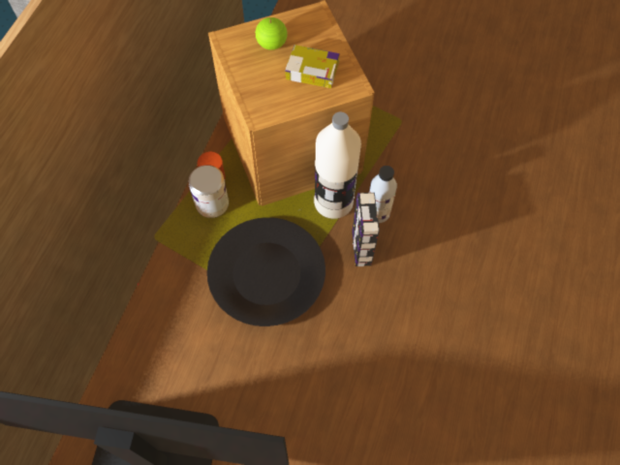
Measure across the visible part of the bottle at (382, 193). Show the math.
Physical span ~ 4.8 cm
Edge pixels: (370, 191), (393, 196)
Span in the image = sqrt((393 - 370)**2 + (196 - 191)**2) = 24 px
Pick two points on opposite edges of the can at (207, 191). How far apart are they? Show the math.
Physical span ~ 6.9 cm
Edge pixels: (193, 194), (225, 188)
Span in the image = sqrt((225 - 193)**2 + (194 - 188)**2) = 33 px
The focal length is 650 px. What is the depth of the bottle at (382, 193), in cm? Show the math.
Distance from the camera = focal length * physical span / span in the image = 650 * 4.8 / 24 = 130.0 cm
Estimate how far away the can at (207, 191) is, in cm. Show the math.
Distance from the camera = focal length * physical span / span in the image = 650 * 6.9 / 33 = 135.9 cm
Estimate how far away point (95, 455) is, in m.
1.222
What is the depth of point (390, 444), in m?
1.245
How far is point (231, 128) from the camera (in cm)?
150.5
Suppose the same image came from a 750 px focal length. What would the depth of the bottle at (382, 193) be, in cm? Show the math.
Distance from the camera = focal length * physical span / span in the image = 750 * 4.8 / 24 = 150.0 cm
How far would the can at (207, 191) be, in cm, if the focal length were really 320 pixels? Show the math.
Distance from the camera = focal length * physical span / span in the image = 320 * 6.9 / 33 = 66.9 cm
